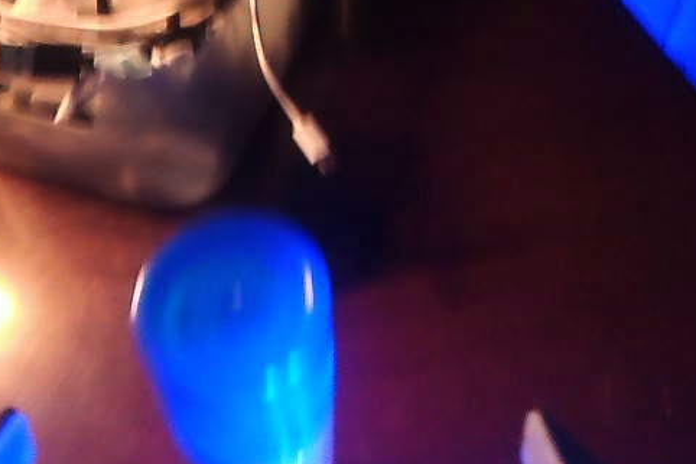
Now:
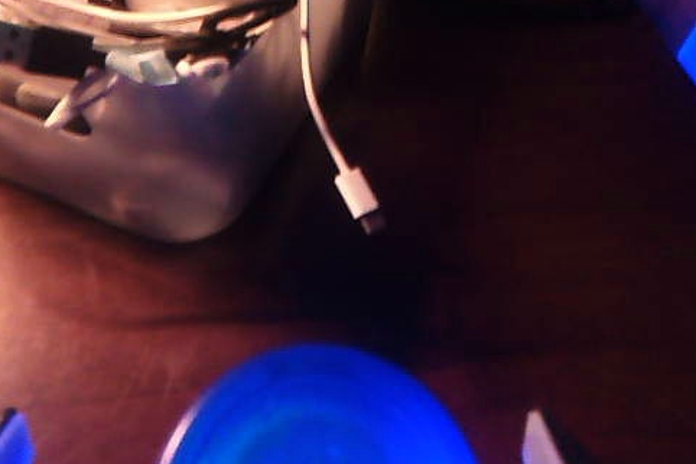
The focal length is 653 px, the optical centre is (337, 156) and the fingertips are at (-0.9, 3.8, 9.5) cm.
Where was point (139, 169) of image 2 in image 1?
[138, 150]
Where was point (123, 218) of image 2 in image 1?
[132, 194]
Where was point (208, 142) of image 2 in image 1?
[189, 119]
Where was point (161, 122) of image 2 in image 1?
[149, 106]
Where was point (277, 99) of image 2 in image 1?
[245, 75]
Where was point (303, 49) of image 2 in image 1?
[254, 29]
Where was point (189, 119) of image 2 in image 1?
[172, 101]
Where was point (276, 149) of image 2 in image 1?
[254, 117]
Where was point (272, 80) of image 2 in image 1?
[236, 60]
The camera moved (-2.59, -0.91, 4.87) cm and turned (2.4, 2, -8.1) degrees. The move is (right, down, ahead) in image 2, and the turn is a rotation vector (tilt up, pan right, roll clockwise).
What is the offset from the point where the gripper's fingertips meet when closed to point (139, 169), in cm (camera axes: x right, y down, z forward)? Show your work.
Match in image 1: (138, 150)
Lens distortion: small
With the camera's turn undone = (138, 150) rotated by (-2.4, -2, 8.1) degrees = (114, 147)
Disparity in x = 114 − 139 = -25 px
Pixels from centre = 114 − 337 = -223 px
Depth = (focal length × move right − pixels from centre × move ahead) ÷ disparity = (653 × (-2.59) − (-223) × 4.87) ÷ (-25) = (-1691.27 − (-1086.01)) ÷ (-25) = -605.26 ÷ (-25) = 24.2 cm
Right of the camera = (x − centre x) × depth ÷ focal length = (139 − 337) × 24.2 ÷ 653 = -7.3 cm
Down from the camera = (y − centre y) × depth ÷ focal length = (169 − 156) × 24.2 ÷ 653 = 0.5 cm
Offset = (right, down, depth) − fingertips = (-7.3, 0.5, 24.2) − (-0.9, 3.8, 9.5) = (-6.4, -3.3, 14.7) cm
Would the fingertips close on that exact spot? no
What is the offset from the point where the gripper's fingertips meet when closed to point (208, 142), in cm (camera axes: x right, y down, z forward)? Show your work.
Match in image 1: (189, 119)
Lens distortion: small
With the camera's turn undone = (189, 119) rotated by (-2.4, -2, 8.1) degrees = (170, 124)
Disparity in x = 170 − 208 = -38 px
Pixels from centre = 170 − 337 = -167 px
Depth = (focal length × move right − pixels from centre × move ahead) ÷ disparity = (653 × (-2.59) − (-167) × 4.87) ÷ (-38) = (-1691.27 − (-813.29)) ÷ (-38) = -877.98 ÷ (-38) = 23.1 cm
Right of the camera = (x − centre x) × depth ÷ focal length = (208 − 337) × 23.1 ÷ 653 = -4.6 cm
Down from the camera = (y − centre y) × depth ÷ focal length = (142 − 156) × 23.1 ÷ 653 = -0.5 cm
Offset = (right, down, depth) − fingertips = (-4.6, -0.5, 23.1) − (-0.9, 3.8, 9.5) = (-3.7, -4.3, 13.6) cm
Would the fingertips close on that exact spot? no
